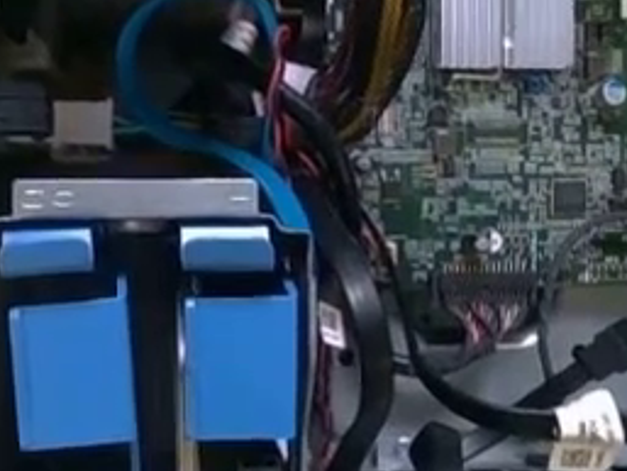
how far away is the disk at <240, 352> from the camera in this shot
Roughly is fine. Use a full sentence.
Along the camera's viewing axis, the disk at <240, 352> is 7 in out.

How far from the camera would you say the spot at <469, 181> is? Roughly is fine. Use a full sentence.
In this image, the depth of the spot at <469, 181> is roughly 13 in.

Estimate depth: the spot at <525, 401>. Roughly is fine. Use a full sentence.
The camera is separated from the spot at <525, 401> by 12 in.

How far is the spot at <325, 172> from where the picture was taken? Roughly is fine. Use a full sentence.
The camera depth at the spot at <325, 172> is 9 in.

